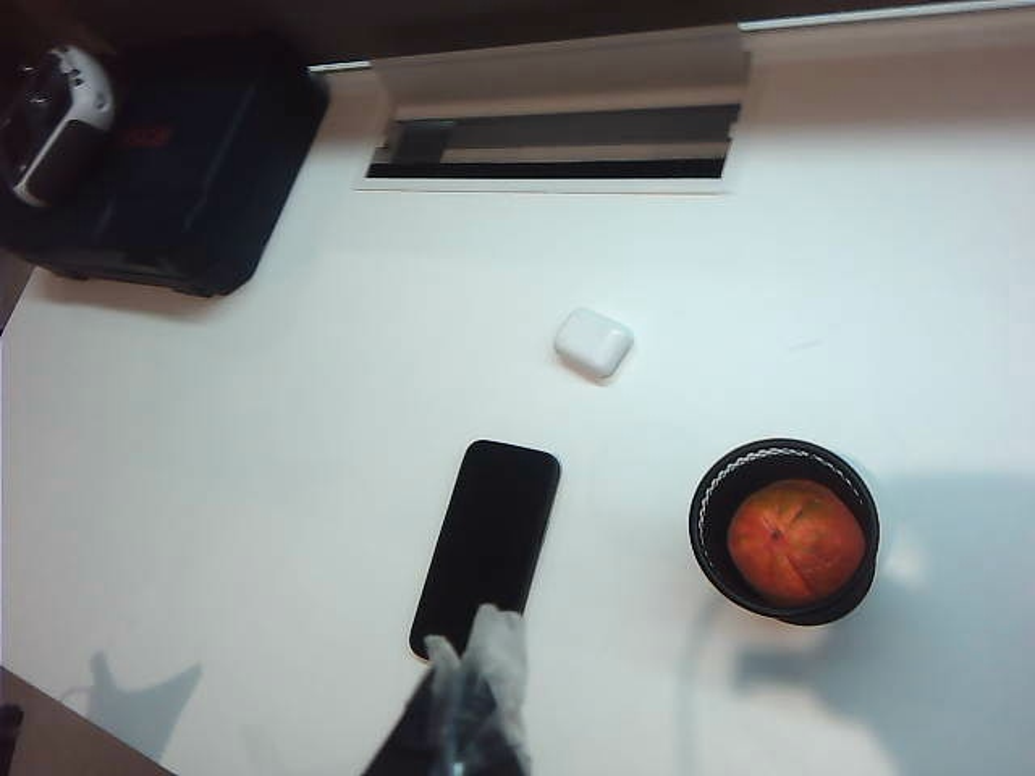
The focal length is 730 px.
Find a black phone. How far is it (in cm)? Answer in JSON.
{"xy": [494, 526], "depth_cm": 54.1}
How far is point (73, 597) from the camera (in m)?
0.72
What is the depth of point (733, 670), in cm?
44.9
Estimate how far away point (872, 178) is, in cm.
52.6
